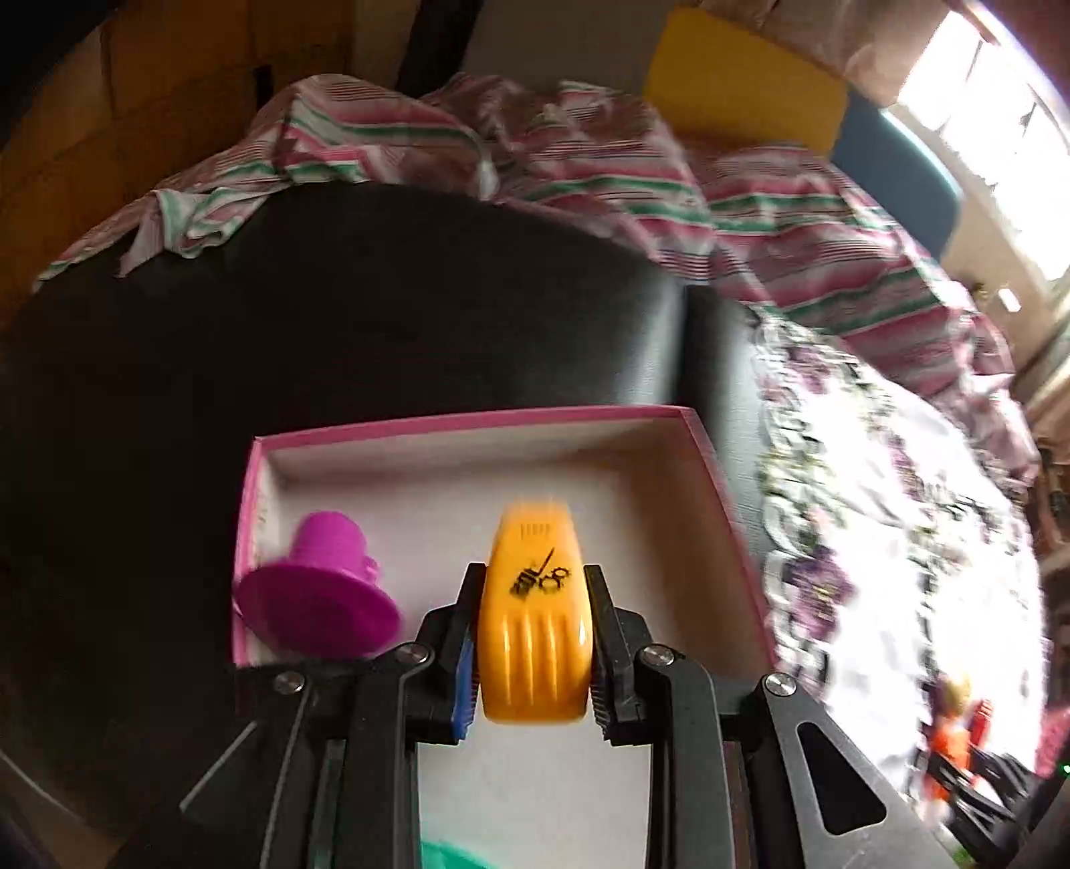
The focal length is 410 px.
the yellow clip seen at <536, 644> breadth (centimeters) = 2.5
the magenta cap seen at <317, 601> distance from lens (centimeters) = 10.4
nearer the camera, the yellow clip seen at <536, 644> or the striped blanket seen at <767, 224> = yellow clip
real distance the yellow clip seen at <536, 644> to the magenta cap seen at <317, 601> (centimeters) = 6.6
